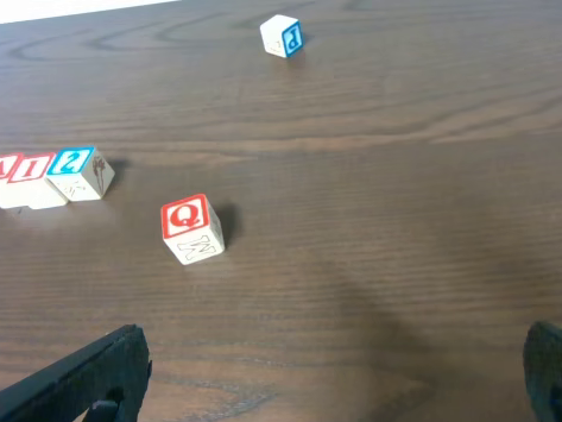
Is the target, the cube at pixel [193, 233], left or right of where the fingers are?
left

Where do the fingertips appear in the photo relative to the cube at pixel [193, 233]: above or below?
below

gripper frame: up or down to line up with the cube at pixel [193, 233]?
down

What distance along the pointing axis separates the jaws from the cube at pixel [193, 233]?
about 13.9 cm

